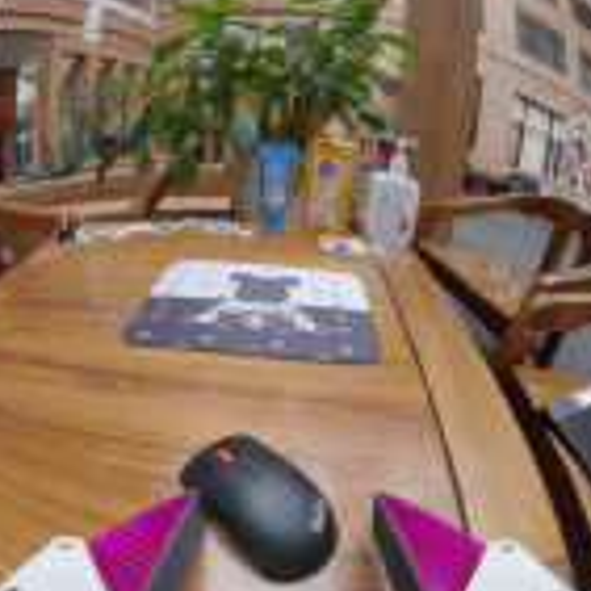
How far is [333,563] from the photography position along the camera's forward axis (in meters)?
0.156

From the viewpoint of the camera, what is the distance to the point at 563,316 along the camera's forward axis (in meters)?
0.608

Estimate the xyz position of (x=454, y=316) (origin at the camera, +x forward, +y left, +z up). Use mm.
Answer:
(432, -200, -20)

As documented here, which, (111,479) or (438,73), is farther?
(438,73)

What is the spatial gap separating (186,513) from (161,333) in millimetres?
236

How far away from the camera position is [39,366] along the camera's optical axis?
0.910 ft

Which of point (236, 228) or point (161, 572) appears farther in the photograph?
point (236, 228)

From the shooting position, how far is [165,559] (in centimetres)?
9.0

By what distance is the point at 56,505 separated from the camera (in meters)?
0.161

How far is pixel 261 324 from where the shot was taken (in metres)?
0.366

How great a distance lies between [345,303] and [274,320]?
0.095m

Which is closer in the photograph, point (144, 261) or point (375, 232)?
point (144, 261)

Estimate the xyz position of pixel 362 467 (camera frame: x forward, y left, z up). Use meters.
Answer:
(0.221, -0.046, -0.112)

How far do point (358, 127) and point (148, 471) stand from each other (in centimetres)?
111.4

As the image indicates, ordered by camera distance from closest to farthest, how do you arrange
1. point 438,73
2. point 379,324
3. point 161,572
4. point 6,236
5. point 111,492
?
point 161,572
point 111,492
point 379,324
point 438,73
point 6,236

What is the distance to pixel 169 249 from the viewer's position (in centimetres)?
55.3

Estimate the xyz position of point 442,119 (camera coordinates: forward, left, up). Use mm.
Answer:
(1479, -678, 860)

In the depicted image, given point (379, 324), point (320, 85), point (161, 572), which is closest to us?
point (161, 572)

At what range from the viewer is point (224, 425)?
24.5 cm

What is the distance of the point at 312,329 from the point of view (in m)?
0.370

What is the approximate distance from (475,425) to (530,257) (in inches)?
149.49

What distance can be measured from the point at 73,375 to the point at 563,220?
1.582 m

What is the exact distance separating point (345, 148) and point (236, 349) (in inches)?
16.05
